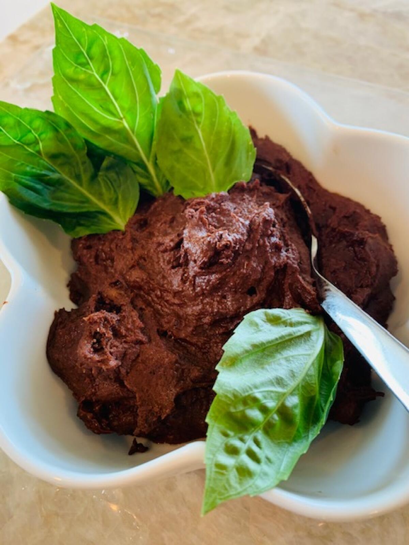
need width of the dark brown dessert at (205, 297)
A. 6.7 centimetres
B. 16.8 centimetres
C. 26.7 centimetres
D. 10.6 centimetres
D.
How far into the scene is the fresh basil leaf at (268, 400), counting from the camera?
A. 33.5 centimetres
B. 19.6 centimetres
B.
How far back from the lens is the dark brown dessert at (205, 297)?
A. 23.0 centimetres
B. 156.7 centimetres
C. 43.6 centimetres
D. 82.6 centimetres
A.
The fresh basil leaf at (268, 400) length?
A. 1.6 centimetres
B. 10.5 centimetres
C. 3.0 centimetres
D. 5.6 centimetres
D.
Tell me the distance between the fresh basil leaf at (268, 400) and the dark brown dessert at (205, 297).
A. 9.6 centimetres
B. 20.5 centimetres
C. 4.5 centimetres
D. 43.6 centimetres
C.
